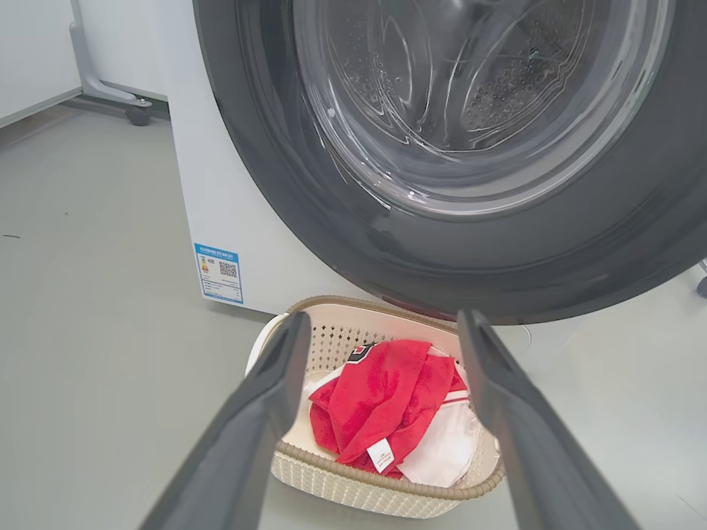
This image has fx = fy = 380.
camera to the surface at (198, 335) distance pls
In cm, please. 58.6
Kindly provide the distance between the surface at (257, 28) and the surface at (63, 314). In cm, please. 51.3
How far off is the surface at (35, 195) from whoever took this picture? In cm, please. 79.1
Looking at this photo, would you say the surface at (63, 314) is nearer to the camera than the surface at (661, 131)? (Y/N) N
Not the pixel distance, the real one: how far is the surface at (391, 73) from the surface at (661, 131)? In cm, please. 25.3
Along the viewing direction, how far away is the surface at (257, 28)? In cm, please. 34.1
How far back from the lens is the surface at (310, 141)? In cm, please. 40.1
